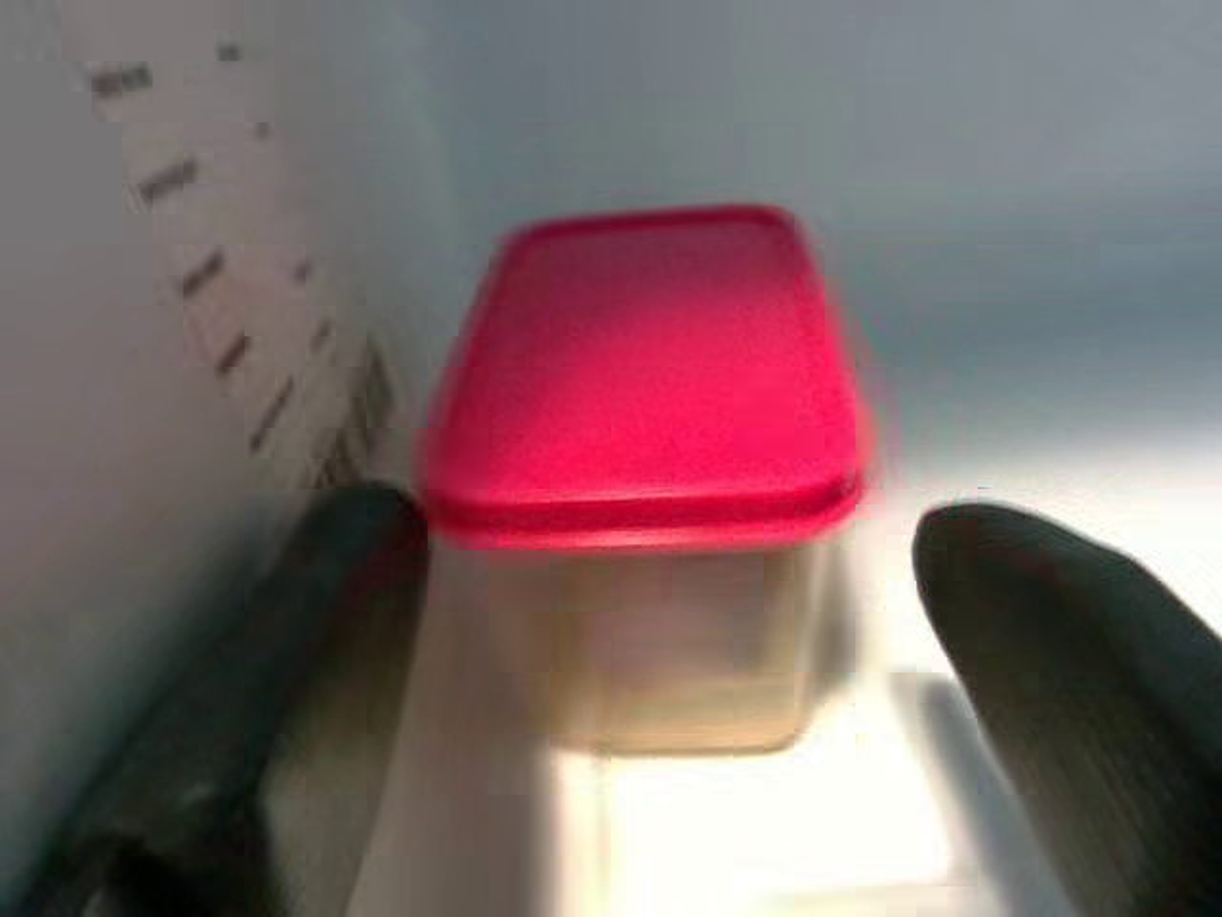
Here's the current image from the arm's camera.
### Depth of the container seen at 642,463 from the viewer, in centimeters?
8.9 cm

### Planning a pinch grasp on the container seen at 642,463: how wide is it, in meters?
0.051 m

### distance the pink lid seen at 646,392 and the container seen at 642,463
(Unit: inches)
0.5 in

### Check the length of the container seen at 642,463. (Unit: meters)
0.089 m

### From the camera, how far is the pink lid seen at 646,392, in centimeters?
9.8 cm

